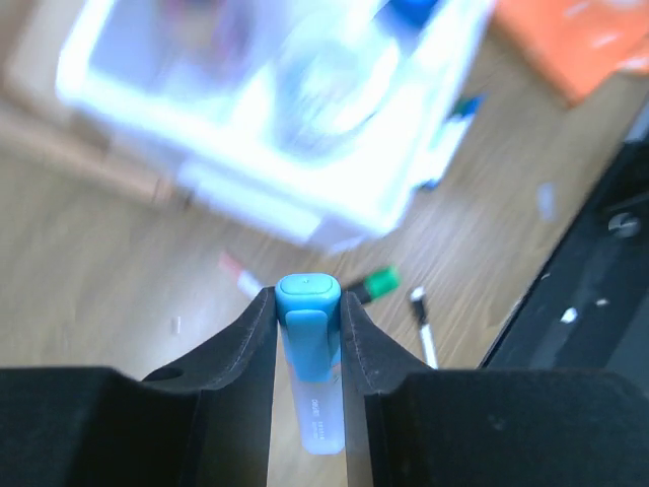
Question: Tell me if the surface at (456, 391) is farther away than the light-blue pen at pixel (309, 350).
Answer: no

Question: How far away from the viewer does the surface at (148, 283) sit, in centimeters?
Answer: 41.6 cm

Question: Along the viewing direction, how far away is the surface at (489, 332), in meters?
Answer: 0.456 m

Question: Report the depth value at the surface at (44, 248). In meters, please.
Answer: 0.406 m

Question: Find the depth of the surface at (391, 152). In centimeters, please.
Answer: 24.0 cm

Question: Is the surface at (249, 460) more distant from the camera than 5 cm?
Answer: yes

